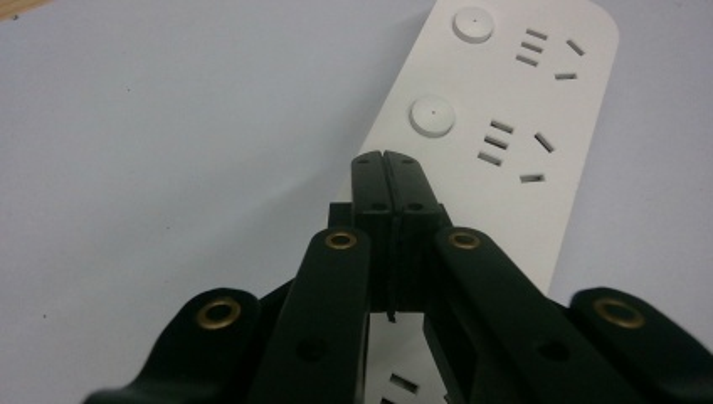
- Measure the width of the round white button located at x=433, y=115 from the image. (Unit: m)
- approximately 0.015 meters
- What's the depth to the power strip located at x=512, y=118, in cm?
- approximately 12.3 centimeters
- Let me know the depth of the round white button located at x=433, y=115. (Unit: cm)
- approximately 12.1 centimeters
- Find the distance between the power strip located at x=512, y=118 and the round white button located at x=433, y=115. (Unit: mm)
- approximately 27 millimeters
